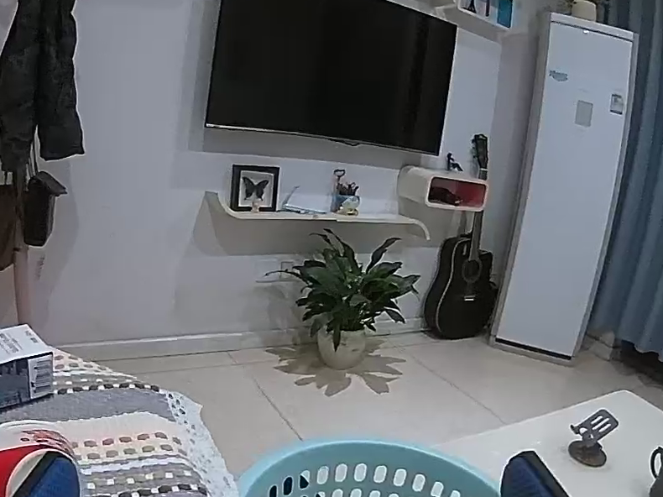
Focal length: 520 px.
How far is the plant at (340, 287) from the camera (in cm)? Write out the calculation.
Physical size ~ 41.5 cm
Endpoints: (301, 307), (394, 261)
Apparent size = sqrt((394 - 301)**2 + (307 - 261)**2) = 104 px
Depth = focal length * physical size / apparent size = 520 * 41.5 / 104 = 207.5 cm
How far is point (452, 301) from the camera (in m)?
2.53
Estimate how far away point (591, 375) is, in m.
2.31
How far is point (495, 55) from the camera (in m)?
2.25
